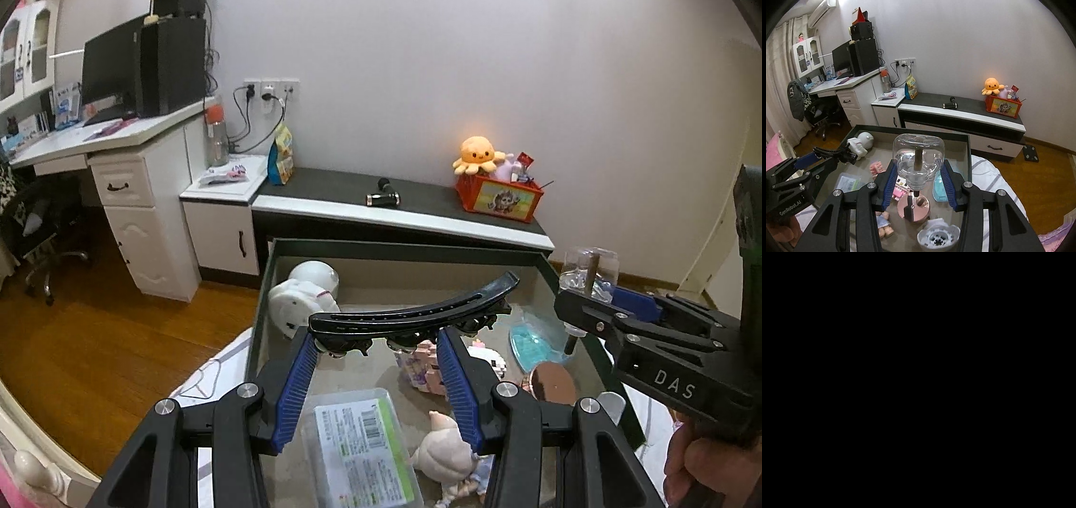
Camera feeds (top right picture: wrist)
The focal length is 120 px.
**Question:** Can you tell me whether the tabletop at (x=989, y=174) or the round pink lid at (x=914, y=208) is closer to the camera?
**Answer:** the round pink lid

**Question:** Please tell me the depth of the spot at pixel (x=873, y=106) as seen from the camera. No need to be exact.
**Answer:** 113 cm

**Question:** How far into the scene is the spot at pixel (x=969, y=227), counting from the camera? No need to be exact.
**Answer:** 4 cm

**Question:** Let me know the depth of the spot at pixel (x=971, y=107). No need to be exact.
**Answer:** 97 cm

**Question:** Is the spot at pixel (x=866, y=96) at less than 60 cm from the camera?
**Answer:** nope

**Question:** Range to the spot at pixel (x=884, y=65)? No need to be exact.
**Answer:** 118 cm

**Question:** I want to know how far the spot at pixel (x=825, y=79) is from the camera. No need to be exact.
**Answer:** 157 cm

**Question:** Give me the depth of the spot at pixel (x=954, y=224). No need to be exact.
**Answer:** 15 cm

